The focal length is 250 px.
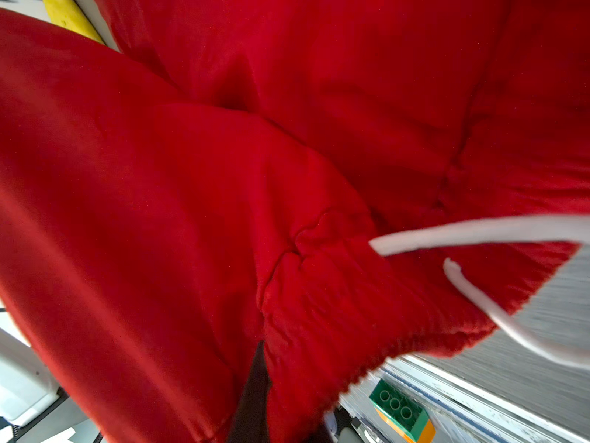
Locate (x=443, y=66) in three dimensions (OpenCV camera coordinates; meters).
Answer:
(0.043, -0.042, 0.073)

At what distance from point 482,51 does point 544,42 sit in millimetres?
12

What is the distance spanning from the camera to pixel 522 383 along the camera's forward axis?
0.160m

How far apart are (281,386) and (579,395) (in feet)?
0.558

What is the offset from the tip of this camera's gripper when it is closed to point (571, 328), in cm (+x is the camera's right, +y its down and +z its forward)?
(12.7, -0.6, 1.9)

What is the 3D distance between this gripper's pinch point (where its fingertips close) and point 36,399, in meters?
0.462

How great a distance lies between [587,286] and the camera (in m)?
0.094

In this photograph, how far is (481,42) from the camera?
66 mm

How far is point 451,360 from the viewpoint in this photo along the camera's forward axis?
0.207 meters

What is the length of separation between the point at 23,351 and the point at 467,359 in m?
0.518

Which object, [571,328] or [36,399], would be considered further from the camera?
[36,399]

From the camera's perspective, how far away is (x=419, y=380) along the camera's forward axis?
0.283 m

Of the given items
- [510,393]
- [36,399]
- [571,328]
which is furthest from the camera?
[36,399]

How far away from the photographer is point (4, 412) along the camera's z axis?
0.322 m

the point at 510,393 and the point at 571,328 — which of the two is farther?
the point at 510,393

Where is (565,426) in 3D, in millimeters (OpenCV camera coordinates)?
(166, 117, 152)

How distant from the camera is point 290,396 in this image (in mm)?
71

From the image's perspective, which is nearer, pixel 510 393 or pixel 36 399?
pixel 510 393

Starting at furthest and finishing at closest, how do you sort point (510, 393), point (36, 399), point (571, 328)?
point (36, 399) > point (510, 393) > point (571, 328)

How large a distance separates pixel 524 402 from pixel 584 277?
5.23 inches

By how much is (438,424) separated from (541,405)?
7.89 inches

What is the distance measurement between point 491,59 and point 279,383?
0.342ft

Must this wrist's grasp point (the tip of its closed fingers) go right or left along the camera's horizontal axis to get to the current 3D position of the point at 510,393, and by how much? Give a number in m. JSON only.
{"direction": "right", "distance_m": 0.153}

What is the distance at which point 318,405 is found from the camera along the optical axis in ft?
0.227

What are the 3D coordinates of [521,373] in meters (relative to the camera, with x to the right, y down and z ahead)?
(0.142, 0.089, 0.156)

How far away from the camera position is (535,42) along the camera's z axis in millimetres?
61
